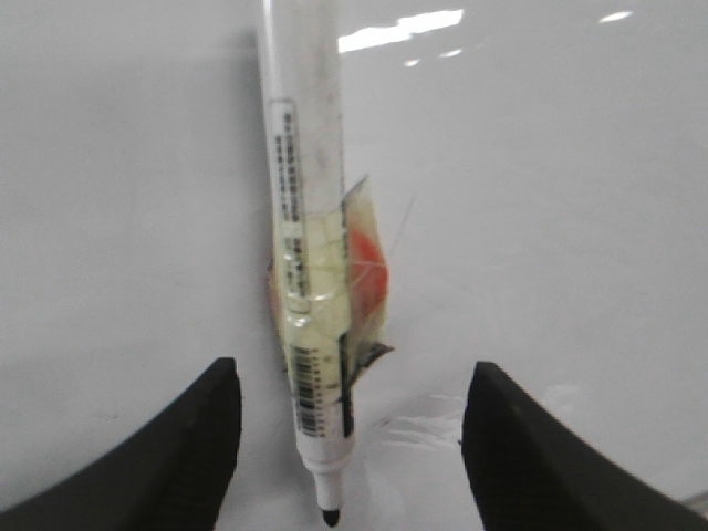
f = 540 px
### Tell me how the hand must move, in its own frame, to be at the marker seen at <299, 52>.
[1] 0 inches to the left, 3 inches up and 1 inch forward
[2] 0 inches to the left, 3 inches down and 1 inch forward
1

